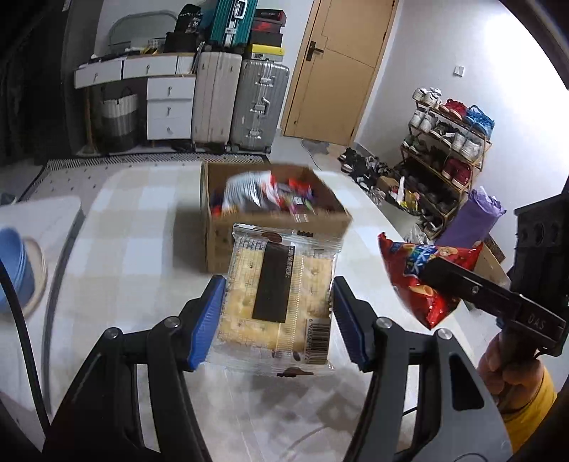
> What's the camera's distance to point (334, 167)? (in meters) No need to be exact.
2.5 metres
> In terms of depth, which comes first from the camera: point (358, 78) or point (130, 171)?
Point (130, 171)
> Point (131, 258) and point (389, 79): distance? (in meters) No need to be exact.
3.6 metres
> Find the distance between point (284, 71) and the camera. (in meters) No need to be exact.
1.6 metres
> From where this photo was taken, how far away is point (389, 79)? (in meters) No need to be exact.
2.4 metres
> depth from camera for point (131, 258)
(in meters) No need to be exact.
0.4 metres
